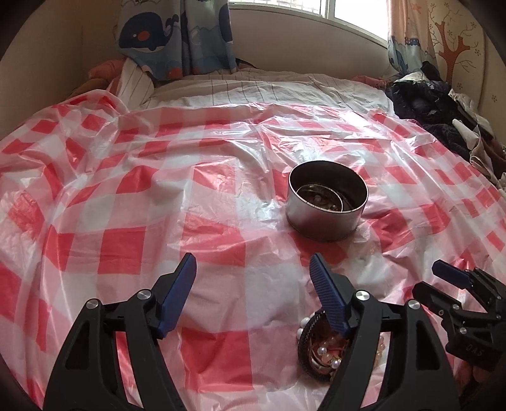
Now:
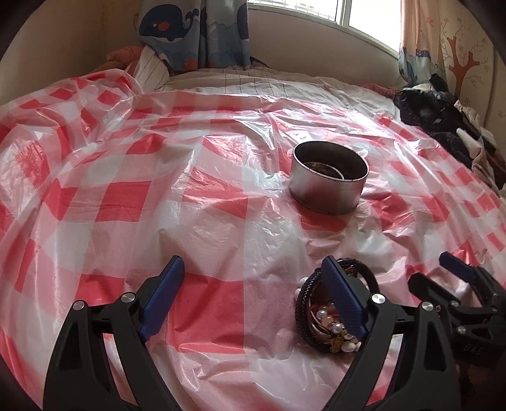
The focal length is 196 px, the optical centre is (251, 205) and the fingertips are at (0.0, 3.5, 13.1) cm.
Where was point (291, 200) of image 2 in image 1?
[289, 231]
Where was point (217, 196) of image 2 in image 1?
[213, 245]
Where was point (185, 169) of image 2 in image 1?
[178, 216]
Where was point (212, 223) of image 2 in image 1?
[212, 279]
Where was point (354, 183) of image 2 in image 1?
[353, 212]
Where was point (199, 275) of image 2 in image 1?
[207, 333]
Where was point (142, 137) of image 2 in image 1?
[131, 169]
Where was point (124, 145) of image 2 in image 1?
[113, 180]
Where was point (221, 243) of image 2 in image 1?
[223, 298]
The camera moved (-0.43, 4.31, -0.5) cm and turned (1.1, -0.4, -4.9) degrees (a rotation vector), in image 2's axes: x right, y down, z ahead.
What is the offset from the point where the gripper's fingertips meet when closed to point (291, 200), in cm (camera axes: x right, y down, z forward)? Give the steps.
Same point in image 1: (289, 231)
Lens distortion: small
Without the rotation = (289, 231) rotated by (-1.1, 0.4, 4.9) degrees = (288, 238)
Shift in y = 238 - 200 = 38 px
Pixels from centre = 238 - 205 = 33 px
Depth = (focal length · move down - pixels from centre · move ahead) / shift = (196 · 4.31 - 33 · (-0.5)) / 38 = (844.76 - (-16.5)) / 38 = 861.26 / 38 = 22.7 cm
Right of the camera = (x - centre x) · depth / focal length = (291 - 251) · 22.7 / 196 = 4.6 cm
Down from the camera = (y - centre y) · depth / focal length = (200 - 205) · 22.7 / 196 = -0.6 cm
Offset = (right, down, depth) - fingertips = (4.6, -0.6, 22.7) - (0.0, 3.5, 13.1) = (4.6, -4.1, 9.6) cm
Would closing now pinch that exact spot? no
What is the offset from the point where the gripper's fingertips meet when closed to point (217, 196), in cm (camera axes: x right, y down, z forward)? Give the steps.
Same point in image 1: (213, 245)
Lens distortion: small
Without the rotation = (213, 245) rotated by (-1.1, 0.4, 4.9) degrees = (211, 246)
Shift in y = 246 - 196 = 50 px
Pixels from centre = 246 - 205 = 41 px
Depth = (focal length · move down - pixels from centre · move ahead) / shift = (196 · 4.31 - 41 · (-0.5)) / 50 = (844.76 - (-20.5)) / 50 = 865.26 / 50 = 17.3 cm
Right of the camera = (x - centre x) · depth / focal length = (217 - 251) · 17.3 / 196 = -3.0 cm
Down from the camera = (y - centre y) · depth / focal length = (196 - 205) · 17.3 / 196 = -0.8 cm
Offset = (right, down, depth) - fingertips = (-3.0, -0.8, 17.3) - (0.0, 3.5, 13.1) = (-3.0, -4.3, 4.2) cm
Would closing now pinch that exact spot? no
